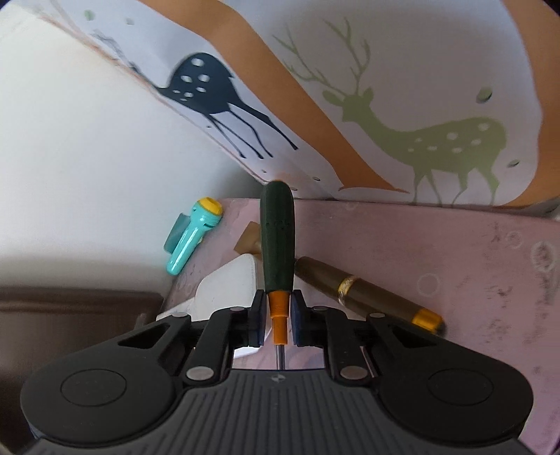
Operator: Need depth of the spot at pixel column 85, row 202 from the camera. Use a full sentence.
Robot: The estimated depth of the spot at pixel column 85, row 202 from the camera is 9.6 inches.
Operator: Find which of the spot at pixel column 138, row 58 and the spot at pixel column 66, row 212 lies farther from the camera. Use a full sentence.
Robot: Comparing the spot at pixel column 138, row 58 with the spot at pixel column 66, row 212, the object at greater depth is the spot at pixel column 66, row 212.
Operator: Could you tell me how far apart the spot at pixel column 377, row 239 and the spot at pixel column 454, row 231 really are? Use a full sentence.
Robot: The 3D distance between the spot at pixel column 377, row 239 and the spot at pixel column 454, row 231 comes to 1.9 inches.
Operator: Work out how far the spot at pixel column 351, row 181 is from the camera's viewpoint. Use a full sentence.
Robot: Looking through the camera, the spot at pixel column 351, row 181 is about 6.3 inches away.
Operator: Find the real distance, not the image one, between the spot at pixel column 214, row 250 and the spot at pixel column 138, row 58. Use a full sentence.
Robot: distance from the spot at pixel column 214, row 250 to the spot at pixel column 138, row 58 is roughly 8.3 inches
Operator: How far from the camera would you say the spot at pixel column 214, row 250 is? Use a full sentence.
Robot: Measured from the camera, the spot at pixel column 214, row 250 is 11.2 inches away.
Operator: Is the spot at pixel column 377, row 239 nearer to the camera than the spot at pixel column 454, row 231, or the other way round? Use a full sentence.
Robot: Weighing the spot at pixel column 454, row 231 against the spot at pixel column 377, row 239 for camera distance, the nearer is the spot at pixel column 454, row 231.
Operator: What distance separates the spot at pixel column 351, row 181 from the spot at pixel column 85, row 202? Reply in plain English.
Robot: Straight-line distance, the spot at pixel column 351, row 181 to the spot at pixel column 85, row 202: 11.1 inches.
